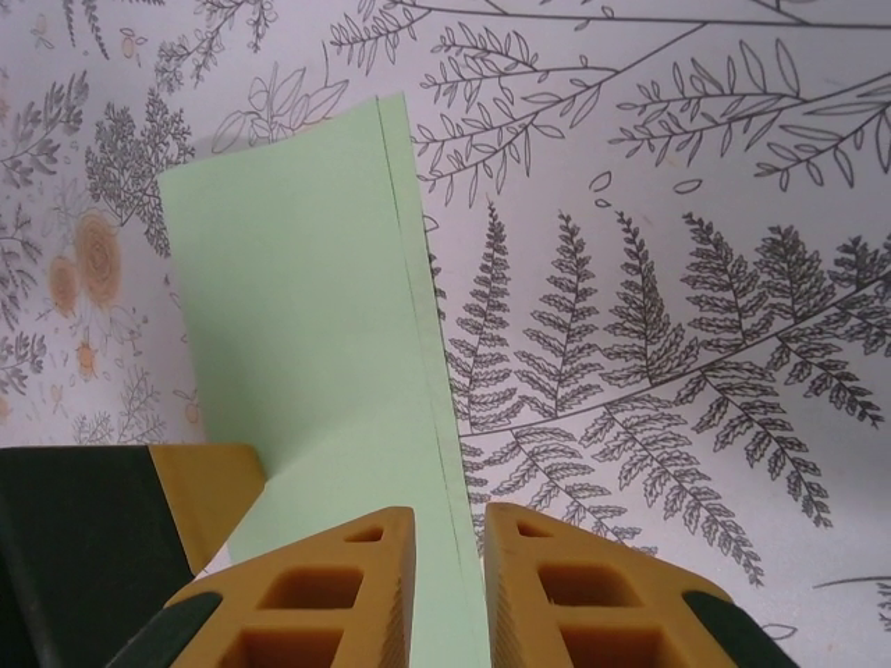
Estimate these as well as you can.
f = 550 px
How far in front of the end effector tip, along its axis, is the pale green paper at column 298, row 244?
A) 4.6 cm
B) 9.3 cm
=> B
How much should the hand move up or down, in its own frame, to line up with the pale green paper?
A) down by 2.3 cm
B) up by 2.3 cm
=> B
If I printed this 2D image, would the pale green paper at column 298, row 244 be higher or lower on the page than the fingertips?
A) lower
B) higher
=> B
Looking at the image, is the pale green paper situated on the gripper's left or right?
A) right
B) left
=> B
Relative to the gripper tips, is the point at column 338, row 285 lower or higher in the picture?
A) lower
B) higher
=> B
